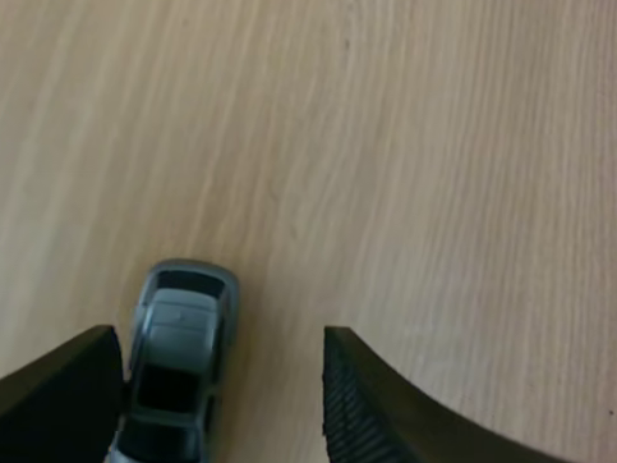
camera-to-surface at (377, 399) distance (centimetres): 8.6
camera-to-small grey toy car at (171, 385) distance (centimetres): 12.0
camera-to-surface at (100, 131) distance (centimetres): 14.5
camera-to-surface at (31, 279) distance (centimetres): 13.7
